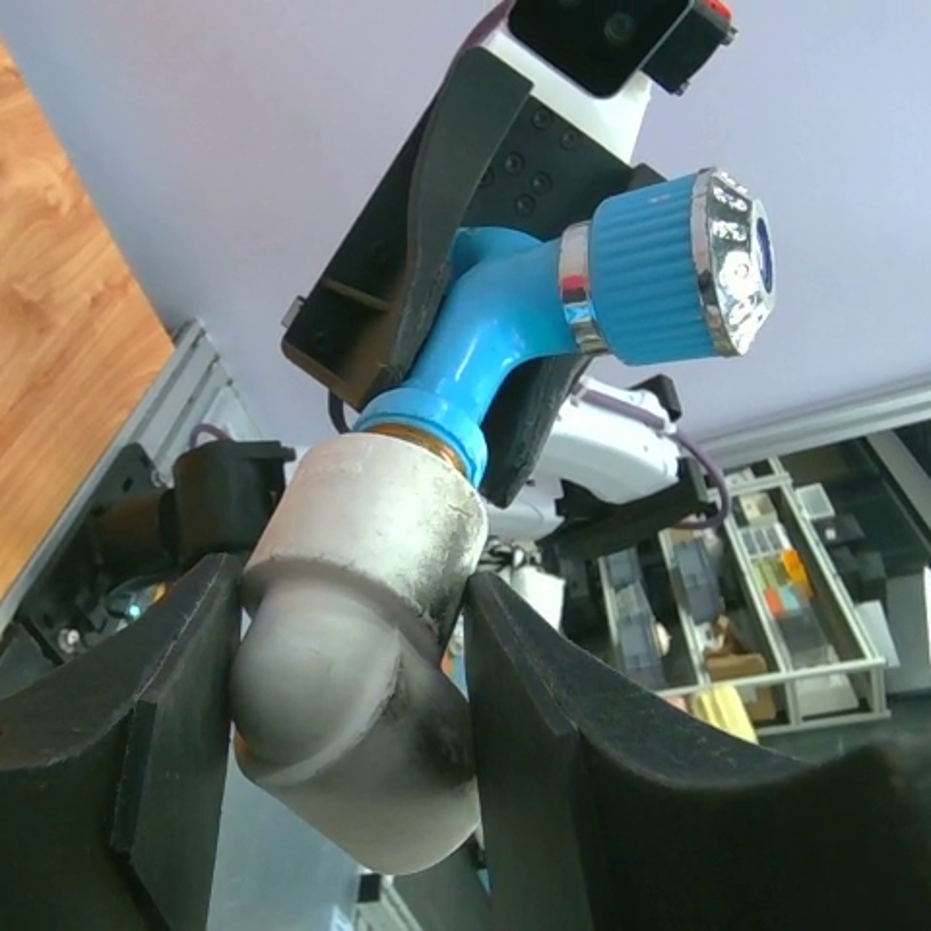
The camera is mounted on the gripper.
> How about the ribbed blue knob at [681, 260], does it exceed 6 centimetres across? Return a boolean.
False
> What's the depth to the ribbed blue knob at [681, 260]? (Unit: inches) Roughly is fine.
About 6 inches.
